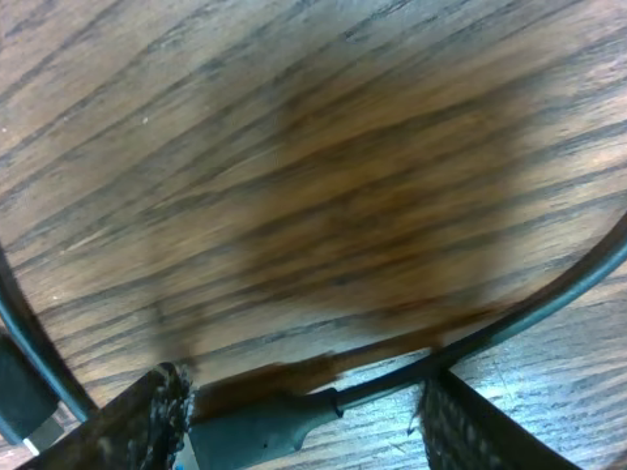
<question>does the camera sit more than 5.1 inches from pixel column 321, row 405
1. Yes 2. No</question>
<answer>2</answer>
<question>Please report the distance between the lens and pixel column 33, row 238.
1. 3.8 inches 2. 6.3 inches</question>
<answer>1</answer>
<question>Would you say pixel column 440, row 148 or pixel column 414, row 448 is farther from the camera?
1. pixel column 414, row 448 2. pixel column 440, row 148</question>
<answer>1</answer>
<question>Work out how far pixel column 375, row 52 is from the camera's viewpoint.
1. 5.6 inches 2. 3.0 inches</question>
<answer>2</answer>
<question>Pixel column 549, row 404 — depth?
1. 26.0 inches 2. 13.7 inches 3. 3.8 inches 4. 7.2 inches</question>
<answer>3</answer>
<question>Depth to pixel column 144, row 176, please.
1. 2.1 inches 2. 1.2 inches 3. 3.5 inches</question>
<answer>3</answer>
